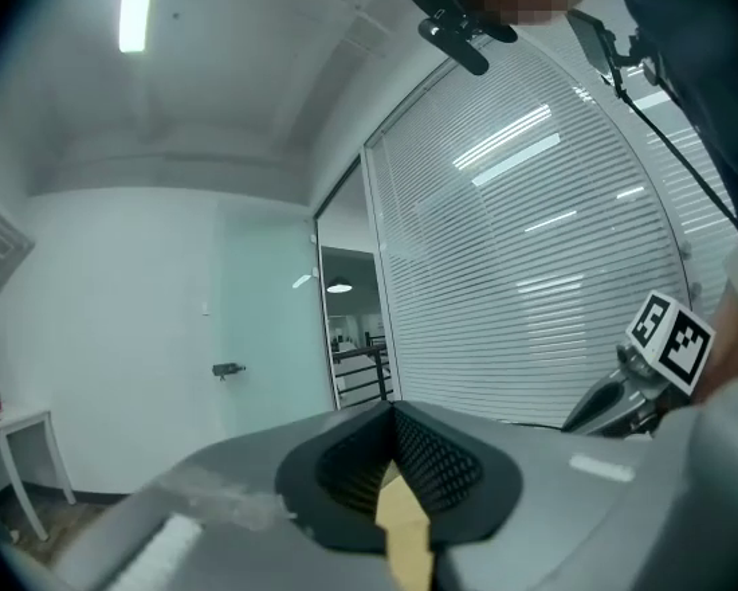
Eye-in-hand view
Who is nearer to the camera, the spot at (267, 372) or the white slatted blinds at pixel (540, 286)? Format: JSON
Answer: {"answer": "white slatted blinds at pixel (540, 286)"}
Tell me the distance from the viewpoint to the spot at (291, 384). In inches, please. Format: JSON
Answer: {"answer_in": 58.1}
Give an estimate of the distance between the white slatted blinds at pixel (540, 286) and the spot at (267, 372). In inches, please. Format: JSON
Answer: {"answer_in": 65.9}
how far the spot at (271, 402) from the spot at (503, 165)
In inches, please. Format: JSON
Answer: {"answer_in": 75.4}
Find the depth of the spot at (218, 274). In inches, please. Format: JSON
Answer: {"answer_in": 52.3}
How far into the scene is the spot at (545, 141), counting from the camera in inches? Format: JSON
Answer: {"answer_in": 15.8}
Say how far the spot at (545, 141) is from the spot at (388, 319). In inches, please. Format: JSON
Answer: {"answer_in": 37.8}
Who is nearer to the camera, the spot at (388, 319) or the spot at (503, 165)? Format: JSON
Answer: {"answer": "spot at (503, 165)"}
